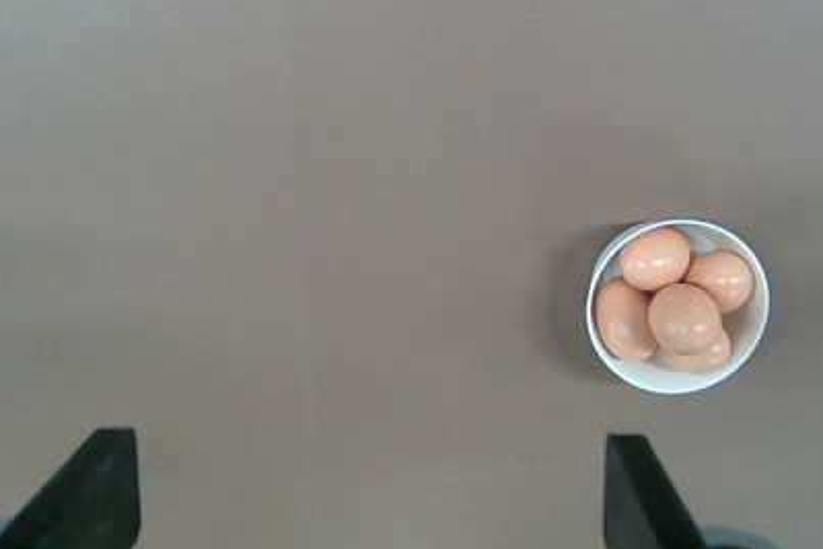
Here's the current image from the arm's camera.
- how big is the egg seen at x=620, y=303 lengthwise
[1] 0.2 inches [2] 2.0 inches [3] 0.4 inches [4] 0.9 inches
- [2] 2.0 inches
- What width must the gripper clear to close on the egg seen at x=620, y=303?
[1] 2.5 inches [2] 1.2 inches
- [2] 1.2 inches
